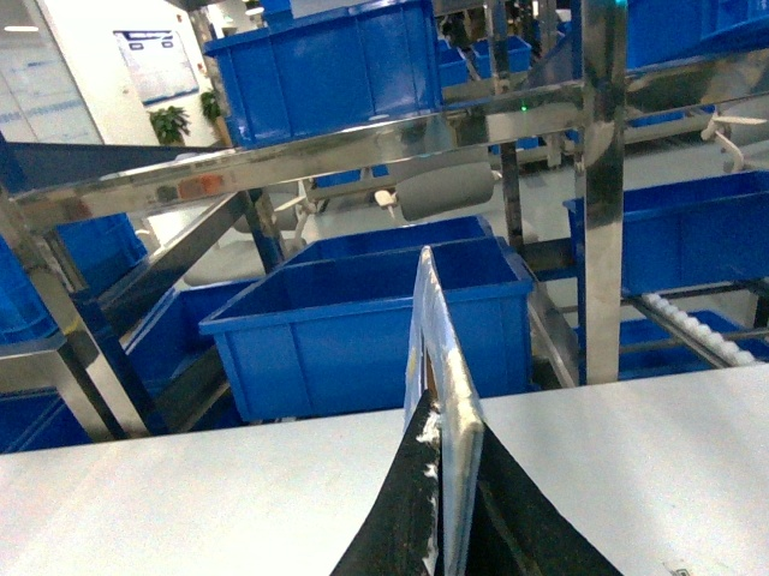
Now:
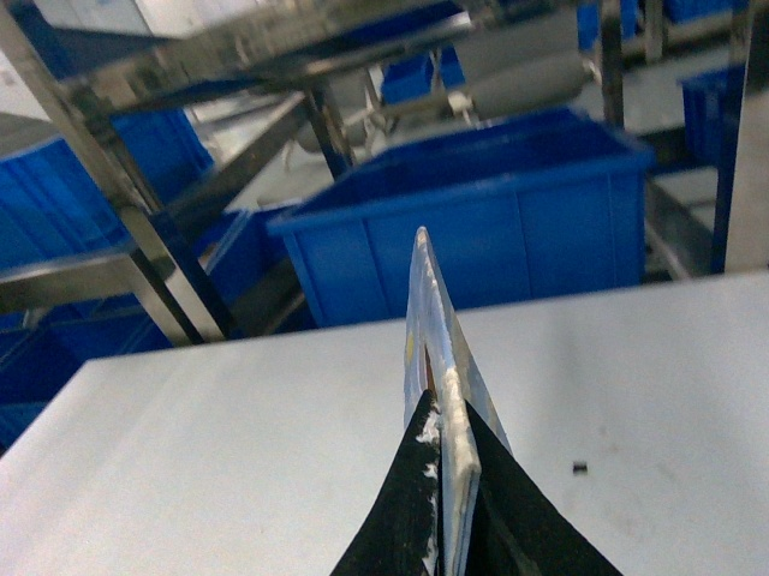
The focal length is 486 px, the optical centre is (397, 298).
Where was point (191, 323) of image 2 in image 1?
[114, 416]
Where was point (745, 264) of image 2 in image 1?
[600, 378]
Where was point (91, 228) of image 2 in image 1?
[17, 321]
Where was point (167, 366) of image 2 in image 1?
[85, 461]
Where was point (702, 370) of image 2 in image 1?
[569, 468]
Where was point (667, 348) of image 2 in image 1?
[544, 448]
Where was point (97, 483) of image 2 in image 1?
out of view
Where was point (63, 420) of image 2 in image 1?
out of view
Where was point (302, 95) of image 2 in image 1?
[238, 191]
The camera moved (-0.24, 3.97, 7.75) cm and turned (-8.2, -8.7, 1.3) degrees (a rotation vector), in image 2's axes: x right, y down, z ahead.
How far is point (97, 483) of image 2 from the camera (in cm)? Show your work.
Same point in image 1: out of view, so can't triangulate
Estimated depth: about 51.6 cm
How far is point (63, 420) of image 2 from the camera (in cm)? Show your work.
Same point in image 1: out of view, so can't triangulate
Estimated depth: about 62.8 cm
